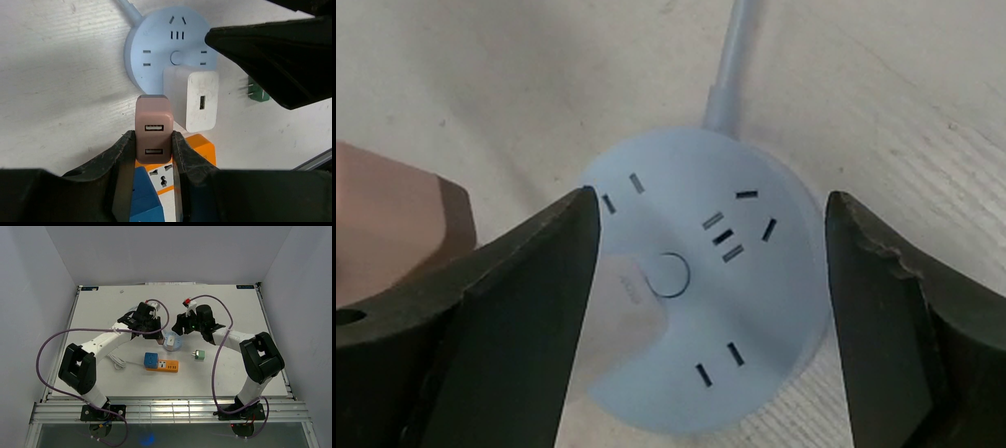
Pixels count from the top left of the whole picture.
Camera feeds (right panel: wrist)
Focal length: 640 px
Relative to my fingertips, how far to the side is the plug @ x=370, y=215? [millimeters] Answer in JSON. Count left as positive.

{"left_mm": 85}

